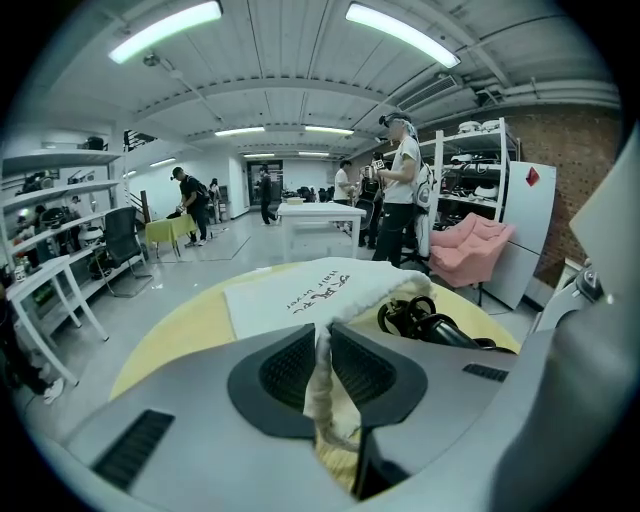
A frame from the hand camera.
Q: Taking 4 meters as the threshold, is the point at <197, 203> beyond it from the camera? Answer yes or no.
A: No.
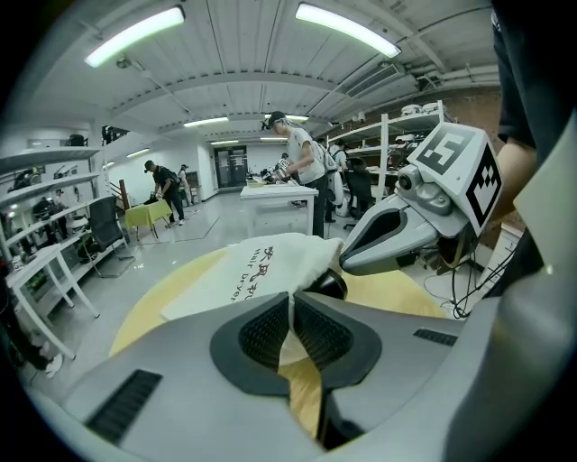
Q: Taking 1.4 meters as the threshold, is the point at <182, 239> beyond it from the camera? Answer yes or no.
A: Yes.
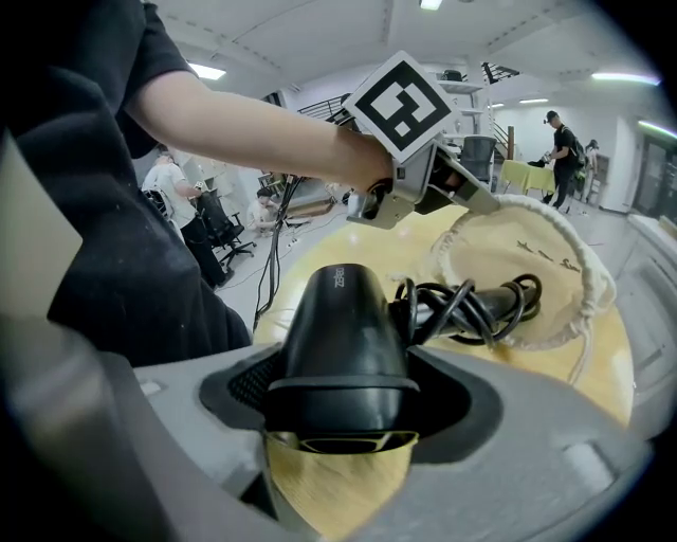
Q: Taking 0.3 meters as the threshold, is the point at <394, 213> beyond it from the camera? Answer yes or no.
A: No.
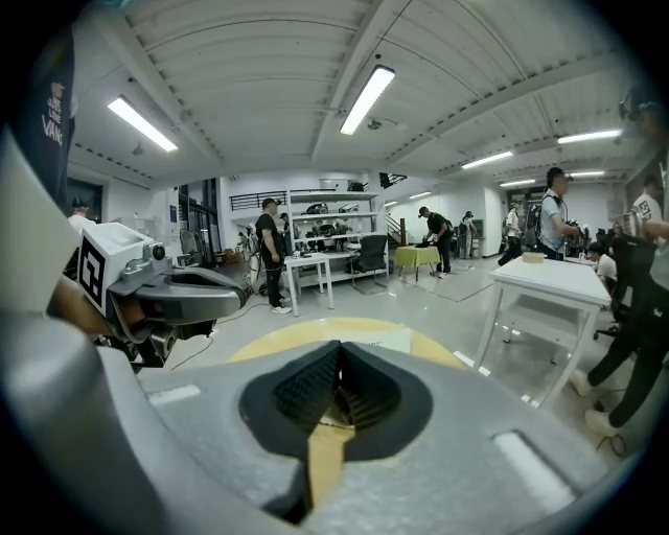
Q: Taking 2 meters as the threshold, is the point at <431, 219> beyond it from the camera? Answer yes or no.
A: Yes.
